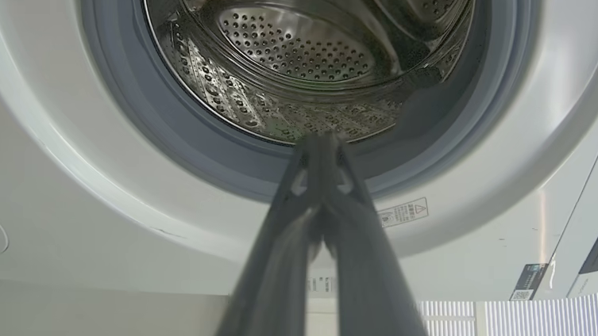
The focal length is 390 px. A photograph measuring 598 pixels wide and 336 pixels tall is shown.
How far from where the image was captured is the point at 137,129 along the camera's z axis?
37.0cm

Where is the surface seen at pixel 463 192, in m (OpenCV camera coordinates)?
(0.157, 0.024, 0.371)

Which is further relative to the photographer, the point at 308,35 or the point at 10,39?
the point at 308,35

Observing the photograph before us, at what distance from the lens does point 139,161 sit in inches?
15.53

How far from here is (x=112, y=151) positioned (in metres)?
0.391

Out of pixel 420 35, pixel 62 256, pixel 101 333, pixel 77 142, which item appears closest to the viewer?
pixel 77 142

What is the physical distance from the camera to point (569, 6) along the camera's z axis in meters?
0.253

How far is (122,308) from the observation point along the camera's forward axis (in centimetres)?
89.1

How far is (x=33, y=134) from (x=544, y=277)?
52.6 centimetres

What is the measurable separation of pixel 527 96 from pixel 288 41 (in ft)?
1.570

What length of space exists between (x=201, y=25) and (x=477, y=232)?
56.3 cm

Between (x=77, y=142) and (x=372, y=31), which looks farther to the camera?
(x=372, y=31)

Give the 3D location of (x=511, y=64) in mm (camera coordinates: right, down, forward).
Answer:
(164, -79, 284)

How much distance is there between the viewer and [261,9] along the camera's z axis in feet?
2.158

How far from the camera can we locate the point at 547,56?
27.8 centimetres

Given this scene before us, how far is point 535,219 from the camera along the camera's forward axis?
36.3 cm

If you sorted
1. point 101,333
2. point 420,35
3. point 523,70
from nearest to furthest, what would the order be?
point 523,70, point 420,35, point 101,333

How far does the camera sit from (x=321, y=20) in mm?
661

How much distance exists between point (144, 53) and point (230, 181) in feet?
0.475

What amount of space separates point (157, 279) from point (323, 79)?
0.451m

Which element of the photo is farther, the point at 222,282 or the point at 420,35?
the point at 420,35

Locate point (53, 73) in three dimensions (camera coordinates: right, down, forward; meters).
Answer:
(-0.210, -0.081, 0.340)

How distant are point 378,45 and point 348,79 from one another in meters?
0.091
